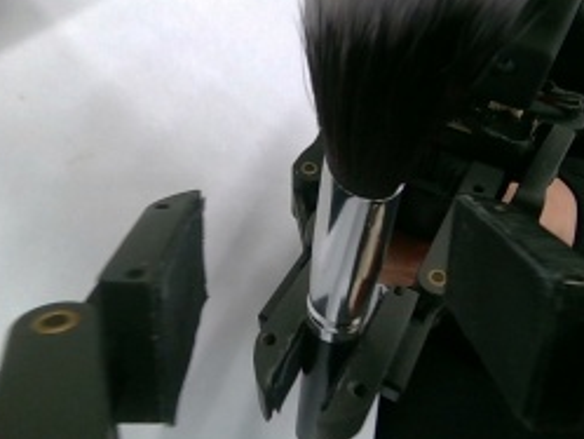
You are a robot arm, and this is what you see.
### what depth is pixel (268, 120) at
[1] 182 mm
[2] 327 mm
[2] 327 mm

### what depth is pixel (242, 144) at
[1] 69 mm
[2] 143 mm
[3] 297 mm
[3] 297 mm

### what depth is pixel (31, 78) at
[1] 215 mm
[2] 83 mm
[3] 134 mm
[1] 215 mm

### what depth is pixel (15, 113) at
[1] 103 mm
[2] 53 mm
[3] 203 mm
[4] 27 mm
[3] 203 mm

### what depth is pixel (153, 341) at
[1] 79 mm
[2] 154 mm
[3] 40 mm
[1] 79 mm

